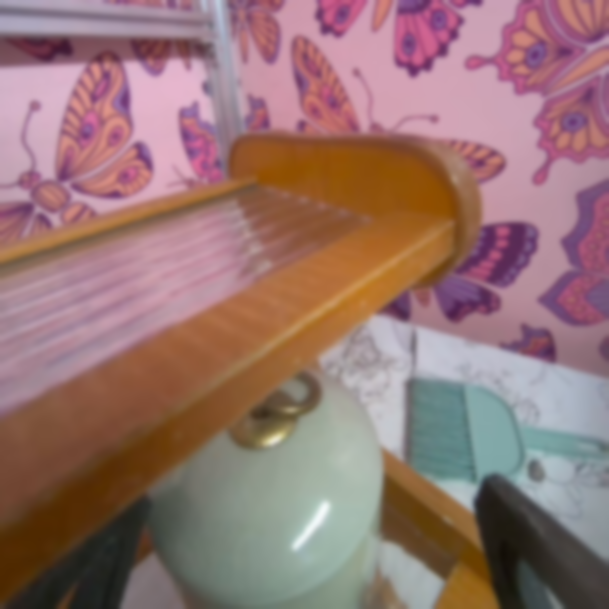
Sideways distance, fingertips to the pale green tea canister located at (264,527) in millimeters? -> left 13 mm
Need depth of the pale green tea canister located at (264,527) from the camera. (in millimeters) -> 88 mm
